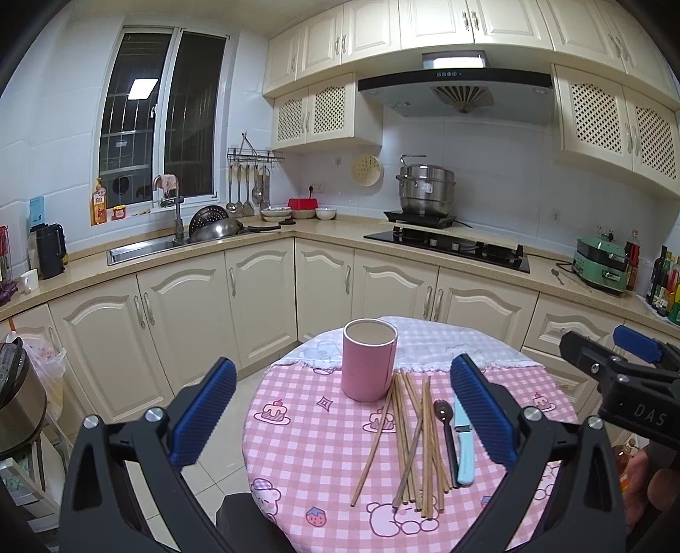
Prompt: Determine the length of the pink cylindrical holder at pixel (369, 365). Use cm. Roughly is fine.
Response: around 13 centimetres

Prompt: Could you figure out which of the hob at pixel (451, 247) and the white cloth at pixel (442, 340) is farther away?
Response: the hob

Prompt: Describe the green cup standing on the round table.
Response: The cup on the table is pink, not green, and is a plain cylinder with an open top.

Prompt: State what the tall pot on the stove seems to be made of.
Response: Shiny metal, likely stainless steel

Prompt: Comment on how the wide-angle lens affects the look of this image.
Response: The view has fisheye distortion, with curved lines and dark corners.

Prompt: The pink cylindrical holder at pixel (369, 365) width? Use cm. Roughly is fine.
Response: around 8 centimetres

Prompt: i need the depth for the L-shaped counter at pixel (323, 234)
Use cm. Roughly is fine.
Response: around 128 centimetres

